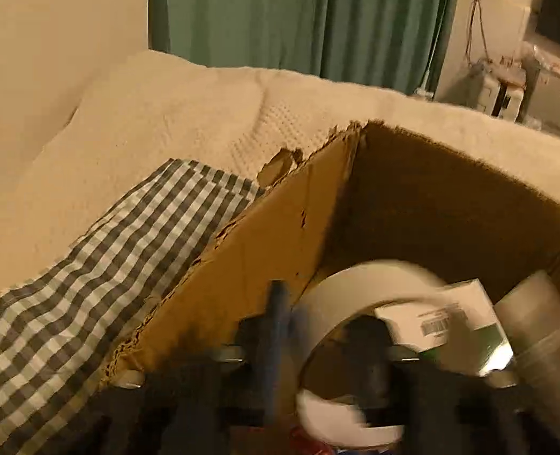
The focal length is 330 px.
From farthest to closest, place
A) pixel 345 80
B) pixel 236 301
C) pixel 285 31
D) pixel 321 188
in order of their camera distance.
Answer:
pixel 345 80
pixel 285 31
pixel 321 188
pixel 236 301

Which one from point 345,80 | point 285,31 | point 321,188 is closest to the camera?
point 321,188

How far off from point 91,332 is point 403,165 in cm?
26.2

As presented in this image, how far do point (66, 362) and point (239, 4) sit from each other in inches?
51.38

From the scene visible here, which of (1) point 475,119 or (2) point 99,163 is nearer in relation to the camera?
(2) point 99,163

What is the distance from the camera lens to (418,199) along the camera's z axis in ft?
0.815

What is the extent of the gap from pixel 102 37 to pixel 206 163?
1.630 ft

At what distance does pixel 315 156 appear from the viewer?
0.643 ft

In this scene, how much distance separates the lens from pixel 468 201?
0.732 feet

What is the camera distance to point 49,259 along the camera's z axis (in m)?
0.269

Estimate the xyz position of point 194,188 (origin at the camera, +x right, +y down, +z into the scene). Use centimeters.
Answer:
(-8.8, -3.9, 33.1)

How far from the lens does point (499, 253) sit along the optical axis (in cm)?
22.8

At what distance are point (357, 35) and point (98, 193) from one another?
6.783ft

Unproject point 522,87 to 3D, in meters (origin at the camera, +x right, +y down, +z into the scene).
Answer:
(1.259, -0.724, 1.266)

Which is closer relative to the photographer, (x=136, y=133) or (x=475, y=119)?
(x=136, y=133)

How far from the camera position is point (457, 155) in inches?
8.36

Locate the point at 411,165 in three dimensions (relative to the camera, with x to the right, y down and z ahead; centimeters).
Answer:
(10.1, -4.7, 23.6)

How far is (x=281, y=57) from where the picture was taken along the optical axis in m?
1.634

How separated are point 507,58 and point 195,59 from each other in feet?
5.766

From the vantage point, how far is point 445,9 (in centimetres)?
150.3

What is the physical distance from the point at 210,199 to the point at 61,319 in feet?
0.618

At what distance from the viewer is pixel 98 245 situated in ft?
0.809
